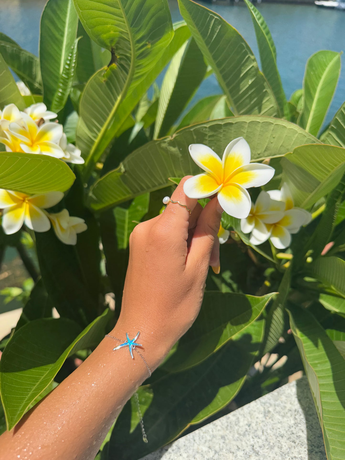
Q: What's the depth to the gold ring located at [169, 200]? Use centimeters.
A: 27.8 cm
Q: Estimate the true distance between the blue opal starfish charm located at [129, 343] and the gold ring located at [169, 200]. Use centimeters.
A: 9.4 cm
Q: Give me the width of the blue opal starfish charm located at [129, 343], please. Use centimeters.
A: 1.6 cm
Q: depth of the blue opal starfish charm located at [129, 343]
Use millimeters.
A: 279 mm
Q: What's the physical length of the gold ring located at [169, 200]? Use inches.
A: 0.8 in
